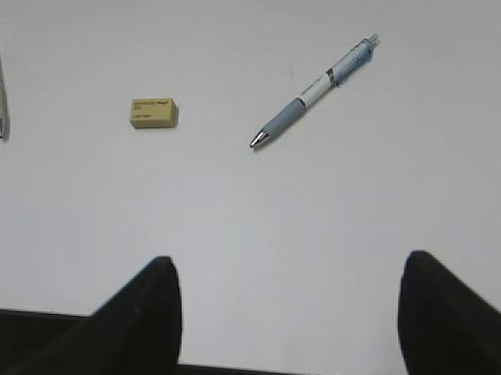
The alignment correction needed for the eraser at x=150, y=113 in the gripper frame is 103 millimetres to the left and 37 millimetres down.
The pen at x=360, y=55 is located 321 millimetres from the end effector's fingertips.
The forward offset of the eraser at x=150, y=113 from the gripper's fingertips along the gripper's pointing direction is 283 millimetres.
